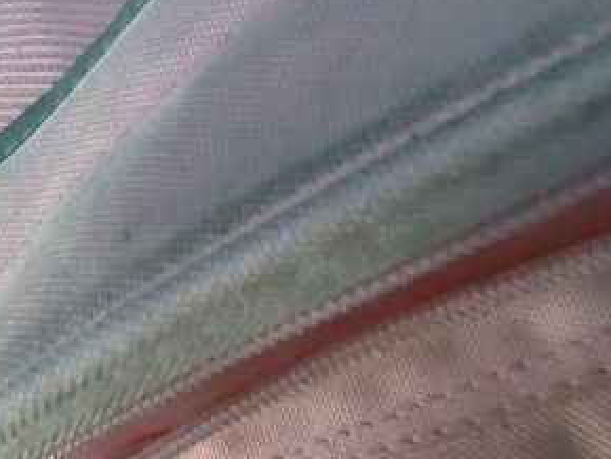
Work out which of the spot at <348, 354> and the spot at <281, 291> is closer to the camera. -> spot at <281, 291>
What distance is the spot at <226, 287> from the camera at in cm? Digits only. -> 8
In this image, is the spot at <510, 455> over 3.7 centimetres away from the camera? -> yes
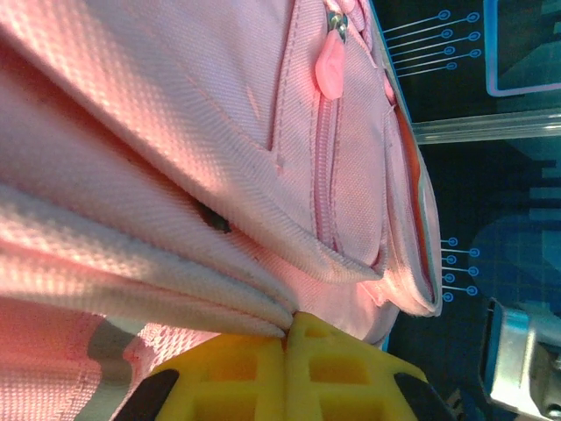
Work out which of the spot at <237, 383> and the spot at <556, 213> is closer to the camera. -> spot at <237, 383>
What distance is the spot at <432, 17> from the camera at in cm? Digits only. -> 55
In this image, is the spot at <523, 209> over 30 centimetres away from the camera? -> yes
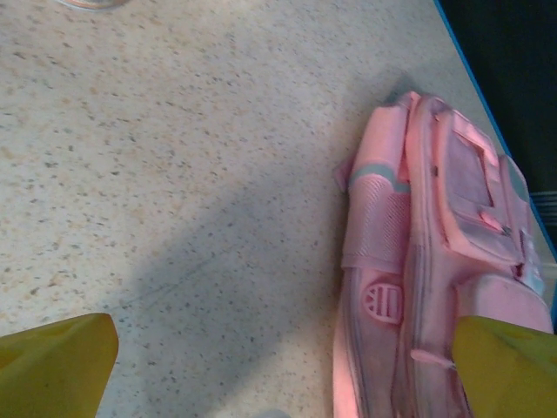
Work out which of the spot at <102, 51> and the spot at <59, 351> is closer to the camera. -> spot at <59, 351>
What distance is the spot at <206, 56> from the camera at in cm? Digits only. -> 26
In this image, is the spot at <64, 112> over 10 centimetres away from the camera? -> yes
